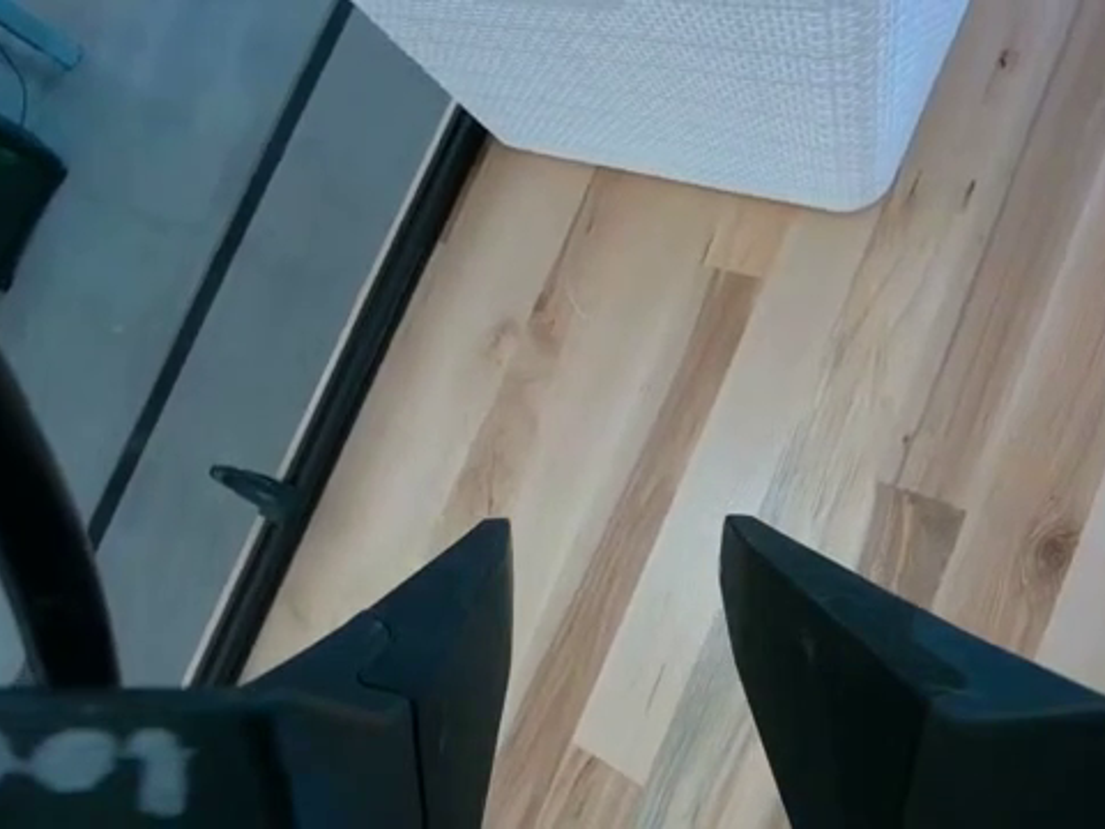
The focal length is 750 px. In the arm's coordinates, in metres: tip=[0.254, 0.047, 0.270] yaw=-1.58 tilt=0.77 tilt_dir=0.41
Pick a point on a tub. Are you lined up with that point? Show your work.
Tub: pixel (689, 93)
Spot straight below the gripper: (800, 643)
Offset right in the picture ≈ -0.012 m
Offset up in the picture ≈ 0.236 m
Picture right, in the arm's axes = (cos(yaw), sin(yaw)) = (cos(-1.58), sin(-1.58)) = (-0.009, -1.000)
Picture up, in the arm's axes = (-sin(yaw), cos(yaw)) = (1.000, -0.009)
Move = offset right × picture right + offset up × picture up = -0.012 × (-0.009, -1.000) + 0.236 × (1.000, -0.009) = (0.236, 0.010) m
Goal = tip + move = (0.254, 0.047) + (0.236, 0.010) = (0.490, 0.057) m
Length of the move = √(0.236² + 0.010²) = 0.236 m
Lined up (within 0.02 m)? 0.236 ≥ 0.02, so no
